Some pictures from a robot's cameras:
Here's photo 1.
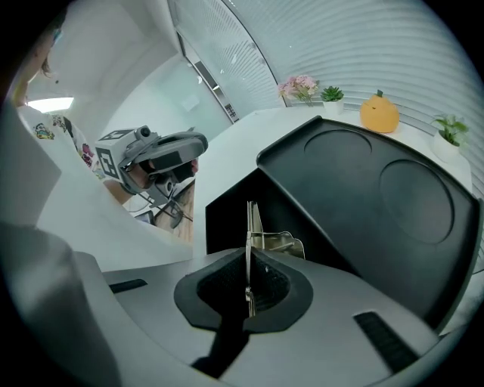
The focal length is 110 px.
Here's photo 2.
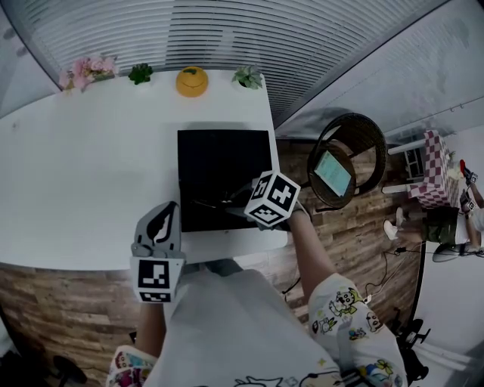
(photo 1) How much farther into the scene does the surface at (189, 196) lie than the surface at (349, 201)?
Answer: 89.0 inches
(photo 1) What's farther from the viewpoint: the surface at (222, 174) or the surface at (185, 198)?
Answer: the surface at (185, 198)
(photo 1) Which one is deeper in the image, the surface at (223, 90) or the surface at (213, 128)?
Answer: the surface at (213, 128)
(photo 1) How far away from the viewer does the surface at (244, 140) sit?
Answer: 18.1 inches
